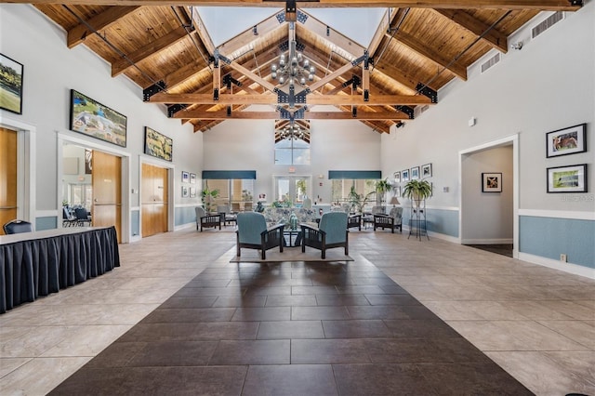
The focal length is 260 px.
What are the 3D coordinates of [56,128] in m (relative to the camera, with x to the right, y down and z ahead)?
(-4.02, -1.15, 4.33)

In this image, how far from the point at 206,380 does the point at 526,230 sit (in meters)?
5.42

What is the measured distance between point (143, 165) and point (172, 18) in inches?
151

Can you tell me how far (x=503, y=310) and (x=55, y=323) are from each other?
421 cm

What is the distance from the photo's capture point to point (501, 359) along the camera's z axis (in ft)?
5.89

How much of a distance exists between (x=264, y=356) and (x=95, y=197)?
5886mm

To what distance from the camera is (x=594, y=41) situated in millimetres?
3445

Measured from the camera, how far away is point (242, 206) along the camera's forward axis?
39.8 feet

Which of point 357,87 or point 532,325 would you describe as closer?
point 532,325

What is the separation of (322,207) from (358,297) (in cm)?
903

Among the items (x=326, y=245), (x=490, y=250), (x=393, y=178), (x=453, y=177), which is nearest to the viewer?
(x=326, y=245)

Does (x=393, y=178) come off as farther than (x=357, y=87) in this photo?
Yes

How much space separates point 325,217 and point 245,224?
1381mm

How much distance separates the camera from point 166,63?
22.0ft

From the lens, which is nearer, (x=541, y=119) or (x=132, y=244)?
(x=541, y=119)

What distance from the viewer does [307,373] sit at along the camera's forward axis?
165cm

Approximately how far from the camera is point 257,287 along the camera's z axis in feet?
10.5

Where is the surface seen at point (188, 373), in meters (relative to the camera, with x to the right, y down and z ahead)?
(-0.70, 1.12, 1.66)

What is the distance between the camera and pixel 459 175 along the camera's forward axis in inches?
245

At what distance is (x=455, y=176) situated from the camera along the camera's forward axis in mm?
6434

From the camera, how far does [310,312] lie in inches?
98.9

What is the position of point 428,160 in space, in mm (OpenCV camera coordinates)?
(3895, -1123, 7746)

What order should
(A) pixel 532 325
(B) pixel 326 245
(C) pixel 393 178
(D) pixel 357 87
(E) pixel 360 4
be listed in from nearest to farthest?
1. (A) pixel 532 325
2. (E) pixel 360 4
3. (B) pixel 326 245
4. (D) pixel 357 87
5. (C) pixel 393 178
